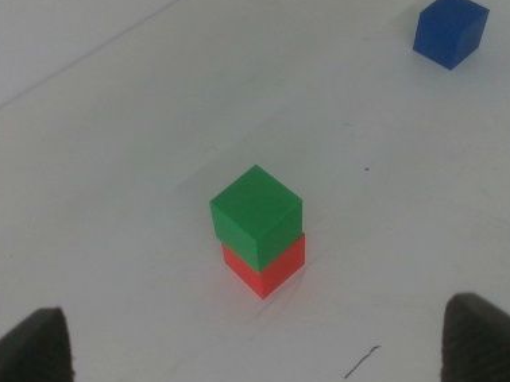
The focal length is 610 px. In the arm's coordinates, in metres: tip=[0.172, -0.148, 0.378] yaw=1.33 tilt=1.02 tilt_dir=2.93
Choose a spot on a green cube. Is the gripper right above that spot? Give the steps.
Green cube: pixel (258, 205)
Going straight down, the gripper lands: below the picture
Error right in the picture ≈ -0.007 m
Error up in the picture ≈ 0.221 m
Picture right, in the arm's axes = (cos(yaw), sin(yaw)) = (cos(1.33), sin(1.33)) = (0.238, 0.971)
Picture up, in the arm's axes = (-sin(yaw), cos(yaw)) = (-0.971, 0.238)
Move = error right × picture right + error up × picture up = -0.007 × (0.238, 0.971) + 0.221 × (-0.971, 0.238) = (-0.216, 0.046) m
New position = tip + move = (0.172, -0.148) + (-0.216, 0.046) = (-0.044, -0.102) m
Length of the move = √((-0.216)² + 0.046²) = 0.221 m
Lined up (within 0.02 m)? 0.221 ≥ 0.02, so no
